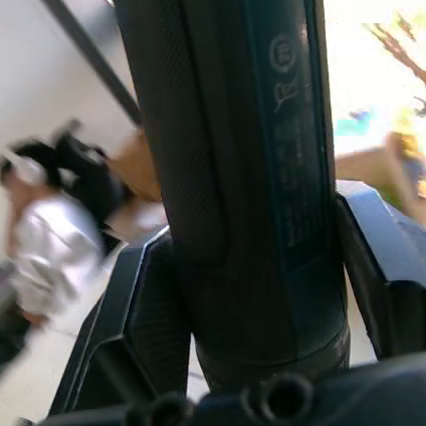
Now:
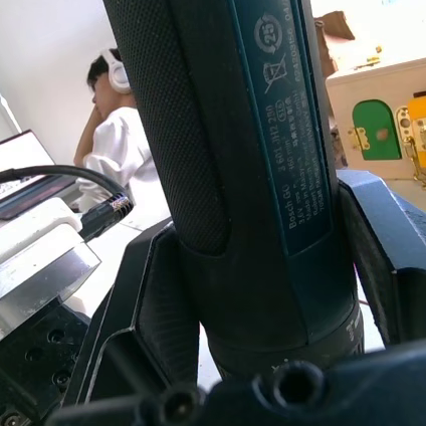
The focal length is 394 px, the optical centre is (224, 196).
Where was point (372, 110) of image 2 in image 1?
hidden
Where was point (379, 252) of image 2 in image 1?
on the gripper
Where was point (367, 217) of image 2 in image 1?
on the gripper
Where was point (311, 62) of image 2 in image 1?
on the gripper
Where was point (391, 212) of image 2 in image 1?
on the gripper
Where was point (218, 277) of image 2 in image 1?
on the gripper
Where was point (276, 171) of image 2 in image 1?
moved
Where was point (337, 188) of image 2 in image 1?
on the gripper
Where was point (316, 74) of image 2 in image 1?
on the gripper
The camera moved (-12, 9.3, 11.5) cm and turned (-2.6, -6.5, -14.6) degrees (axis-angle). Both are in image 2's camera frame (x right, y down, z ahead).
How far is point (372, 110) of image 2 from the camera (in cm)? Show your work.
Same point in image 1: hidden, so can't triangulate
Depth by eye ≈ 43.3 cm
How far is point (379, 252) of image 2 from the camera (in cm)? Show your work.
Same point in image 1: it moves with the camera, so can't triangulate
Depth by eye ≈ 6.1 cm
